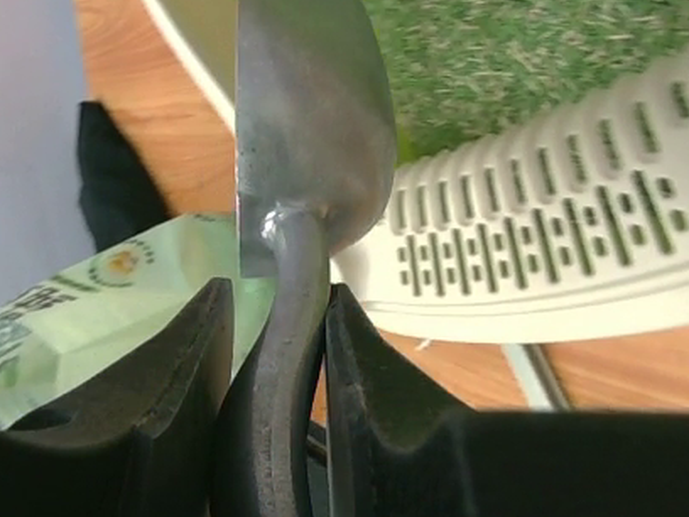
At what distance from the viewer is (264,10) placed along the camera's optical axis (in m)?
0.15

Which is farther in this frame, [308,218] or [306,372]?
[308,218]

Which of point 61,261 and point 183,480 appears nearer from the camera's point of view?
point 183,480

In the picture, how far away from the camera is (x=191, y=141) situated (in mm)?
600

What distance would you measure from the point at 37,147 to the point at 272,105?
777 mm

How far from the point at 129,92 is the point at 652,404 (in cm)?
58.4

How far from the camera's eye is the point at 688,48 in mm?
185

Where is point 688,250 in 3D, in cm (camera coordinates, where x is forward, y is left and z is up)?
(18.5, -9.4, 0.2)

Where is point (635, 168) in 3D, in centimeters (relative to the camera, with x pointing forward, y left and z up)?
(19.4, -8.4, 2.6)

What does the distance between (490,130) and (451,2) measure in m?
0.07

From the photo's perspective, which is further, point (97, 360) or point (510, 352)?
point (510, 352)

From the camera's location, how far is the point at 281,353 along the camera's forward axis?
0.12 metres

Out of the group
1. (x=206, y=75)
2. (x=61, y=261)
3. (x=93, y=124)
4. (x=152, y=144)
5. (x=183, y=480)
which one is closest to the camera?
(x=183, y=480)

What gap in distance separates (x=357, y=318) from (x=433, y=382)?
31 millimetres

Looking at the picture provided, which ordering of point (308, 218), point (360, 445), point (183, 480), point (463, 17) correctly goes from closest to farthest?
point (360, 445), point (183, 480), point (308, 218), point (463, 17)

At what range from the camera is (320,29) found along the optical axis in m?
0.15

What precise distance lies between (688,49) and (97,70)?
703mm

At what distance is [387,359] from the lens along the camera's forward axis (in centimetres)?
10.1

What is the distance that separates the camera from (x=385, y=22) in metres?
0.36

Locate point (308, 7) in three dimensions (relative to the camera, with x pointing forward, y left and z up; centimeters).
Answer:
(15.6, 0.9, 6.1)

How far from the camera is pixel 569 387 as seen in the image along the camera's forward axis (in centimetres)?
34.1

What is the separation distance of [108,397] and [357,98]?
0.312ft

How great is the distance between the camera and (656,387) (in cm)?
30.6
